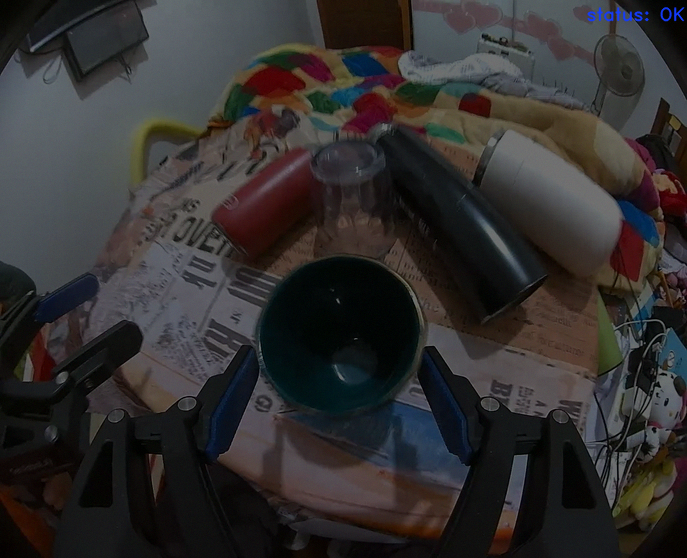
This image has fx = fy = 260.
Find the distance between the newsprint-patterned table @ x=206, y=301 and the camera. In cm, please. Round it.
24 centimetres
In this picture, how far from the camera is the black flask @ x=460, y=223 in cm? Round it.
16 centimetres
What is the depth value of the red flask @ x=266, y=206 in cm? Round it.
21 centimetres
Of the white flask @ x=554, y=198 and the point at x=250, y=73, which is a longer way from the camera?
the point at x=250, y=73
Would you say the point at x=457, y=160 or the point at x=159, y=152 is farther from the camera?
the point at x=159, y=152
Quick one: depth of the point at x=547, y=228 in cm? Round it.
16 centimetres
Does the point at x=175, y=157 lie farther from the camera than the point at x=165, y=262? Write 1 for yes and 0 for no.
1
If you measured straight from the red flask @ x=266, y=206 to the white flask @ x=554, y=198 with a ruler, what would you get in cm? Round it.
24 centimetres
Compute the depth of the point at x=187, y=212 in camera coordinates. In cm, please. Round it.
32 centimetres
